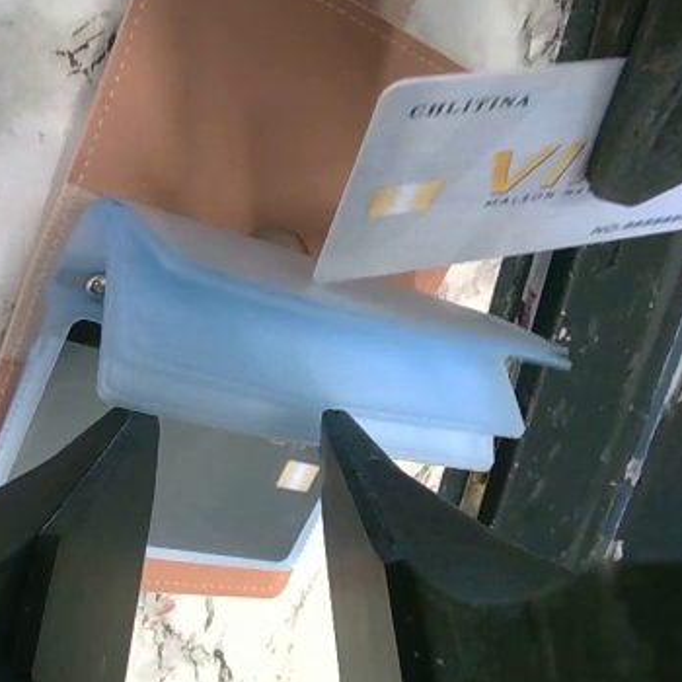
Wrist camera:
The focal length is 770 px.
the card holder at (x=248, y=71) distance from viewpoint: 16.1 centimeters
